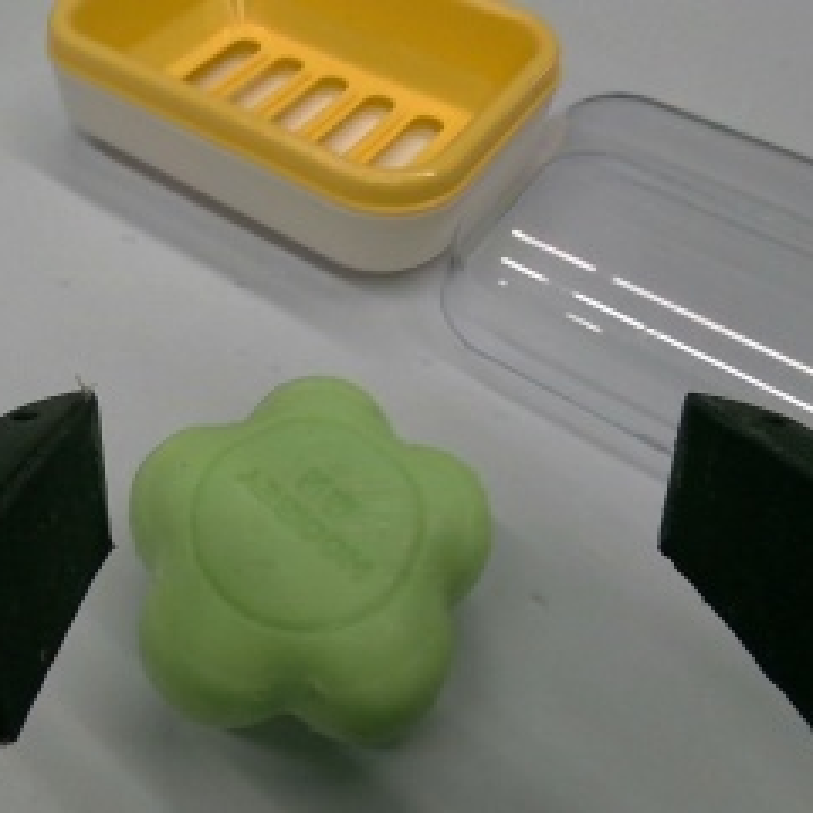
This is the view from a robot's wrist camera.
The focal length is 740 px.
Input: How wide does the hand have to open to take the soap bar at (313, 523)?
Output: ~5.9 cm
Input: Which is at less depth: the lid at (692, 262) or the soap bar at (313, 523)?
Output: the soap bar
